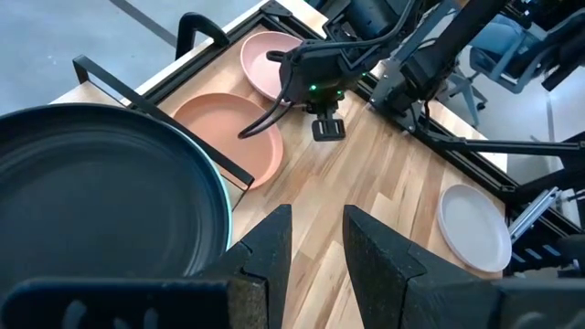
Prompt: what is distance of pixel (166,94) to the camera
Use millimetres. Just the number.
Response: 491

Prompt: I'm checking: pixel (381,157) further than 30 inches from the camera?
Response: No

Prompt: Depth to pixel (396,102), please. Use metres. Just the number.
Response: 0.664

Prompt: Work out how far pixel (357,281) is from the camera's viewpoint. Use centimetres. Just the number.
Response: 8.8

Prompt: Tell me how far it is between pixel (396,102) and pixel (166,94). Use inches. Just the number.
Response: 18.7

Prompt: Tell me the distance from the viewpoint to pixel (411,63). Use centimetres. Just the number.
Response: 59.7

